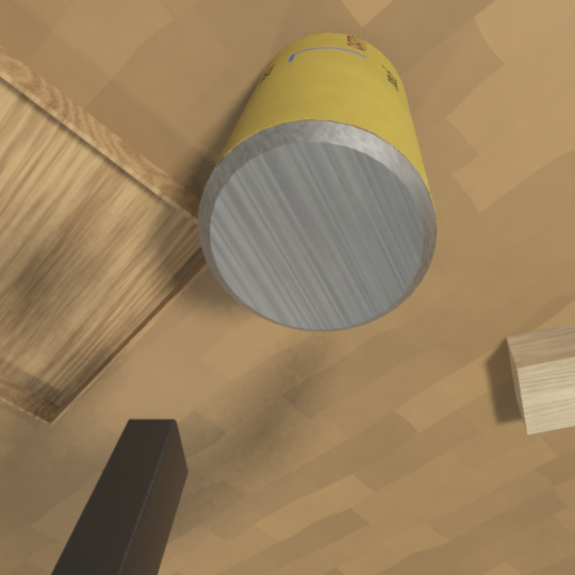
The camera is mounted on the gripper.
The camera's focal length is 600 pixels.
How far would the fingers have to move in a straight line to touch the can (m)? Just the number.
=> 0.069
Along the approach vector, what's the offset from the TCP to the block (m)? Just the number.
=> 0.155
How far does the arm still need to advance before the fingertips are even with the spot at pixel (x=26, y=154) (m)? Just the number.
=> 0.176
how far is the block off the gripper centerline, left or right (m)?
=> right by 0.101
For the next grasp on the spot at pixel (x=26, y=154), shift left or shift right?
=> left
